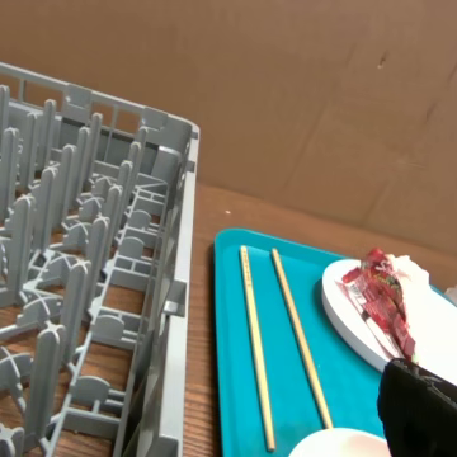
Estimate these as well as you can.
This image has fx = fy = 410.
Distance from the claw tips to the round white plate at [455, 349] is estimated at 43.5 cm.
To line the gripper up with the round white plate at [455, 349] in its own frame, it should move 27.7 cm right and 22.2 cm down.
